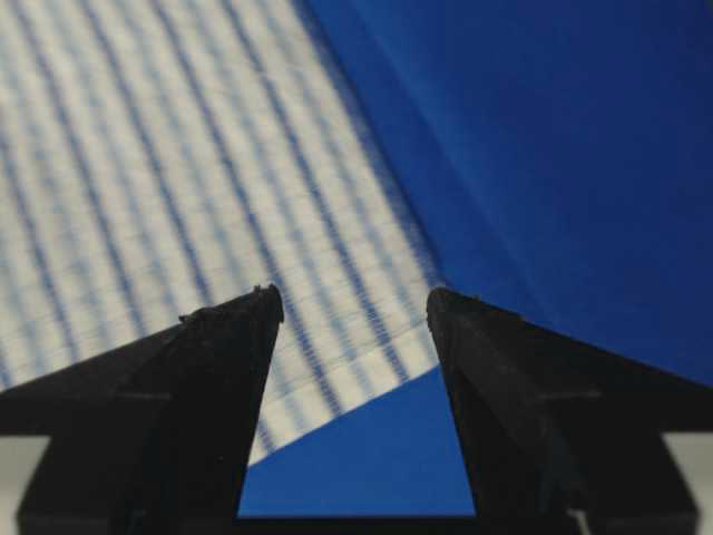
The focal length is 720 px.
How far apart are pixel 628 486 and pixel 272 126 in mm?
249

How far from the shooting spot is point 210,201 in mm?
290

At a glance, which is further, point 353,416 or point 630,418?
point 353,416

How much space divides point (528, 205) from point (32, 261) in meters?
0.196

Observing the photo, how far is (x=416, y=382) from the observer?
0.899 ft

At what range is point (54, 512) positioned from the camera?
66 millimetres

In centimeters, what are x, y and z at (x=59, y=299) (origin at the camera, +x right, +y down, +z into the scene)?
(-11.4, 0.8, 28.3)

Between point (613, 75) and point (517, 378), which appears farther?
point (613, 75)

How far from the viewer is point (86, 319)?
281 millimetres

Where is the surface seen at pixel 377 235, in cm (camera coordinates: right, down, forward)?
(1.0, -1.7, 28.7)

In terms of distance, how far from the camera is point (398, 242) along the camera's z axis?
287 millimetres

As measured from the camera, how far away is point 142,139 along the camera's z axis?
297 mm

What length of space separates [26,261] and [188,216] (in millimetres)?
66

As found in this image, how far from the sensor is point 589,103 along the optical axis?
0.287 meters

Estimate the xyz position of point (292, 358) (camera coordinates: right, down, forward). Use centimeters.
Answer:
(-2.3, 3.1, 27.6)

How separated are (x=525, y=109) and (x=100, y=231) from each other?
0.176 m

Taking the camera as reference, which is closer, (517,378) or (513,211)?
(517,378)

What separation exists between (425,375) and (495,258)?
53 mm

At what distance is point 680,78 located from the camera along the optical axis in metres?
0.287

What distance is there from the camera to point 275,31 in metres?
0.309

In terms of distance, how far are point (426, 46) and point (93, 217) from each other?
0.152 metres
